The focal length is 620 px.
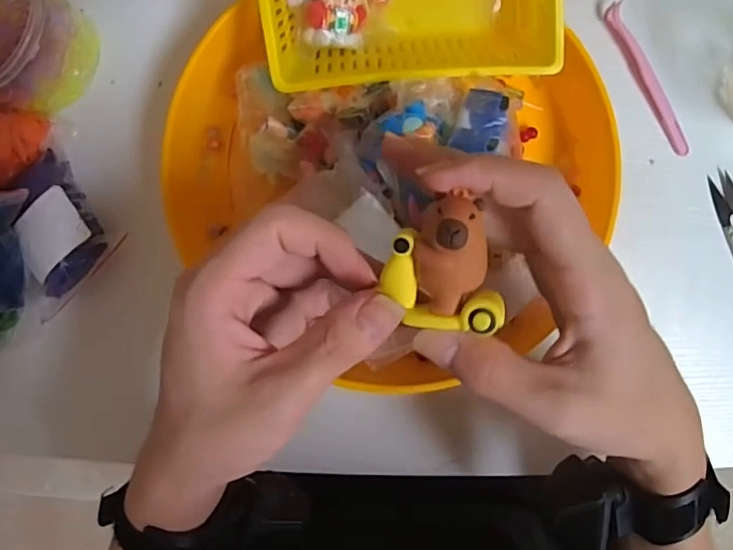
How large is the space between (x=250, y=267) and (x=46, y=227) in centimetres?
19.3

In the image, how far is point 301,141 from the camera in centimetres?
33.1

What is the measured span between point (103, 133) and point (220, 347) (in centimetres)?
22.3

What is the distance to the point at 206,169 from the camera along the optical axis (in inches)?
14.56

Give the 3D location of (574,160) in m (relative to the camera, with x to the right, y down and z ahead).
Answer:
(0.132, -0.075, 0.371)

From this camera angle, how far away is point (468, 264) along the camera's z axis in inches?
8.84

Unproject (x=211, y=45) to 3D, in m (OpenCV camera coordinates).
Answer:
(-0.088, -0.135, 0.331)

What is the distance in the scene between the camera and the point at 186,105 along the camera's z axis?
336 mm

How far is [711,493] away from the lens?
25.4 cm

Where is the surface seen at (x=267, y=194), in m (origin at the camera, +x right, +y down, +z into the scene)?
(-0.058, -0.048, 0.356)

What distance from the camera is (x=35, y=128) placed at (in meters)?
0.35

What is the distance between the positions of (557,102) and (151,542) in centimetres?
34.9

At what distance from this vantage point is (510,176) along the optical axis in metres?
0.22

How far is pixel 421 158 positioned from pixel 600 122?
0.517 feet

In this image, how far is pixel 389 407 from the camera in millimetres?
386

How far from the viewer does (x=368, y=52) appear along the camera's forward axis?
1.126ft
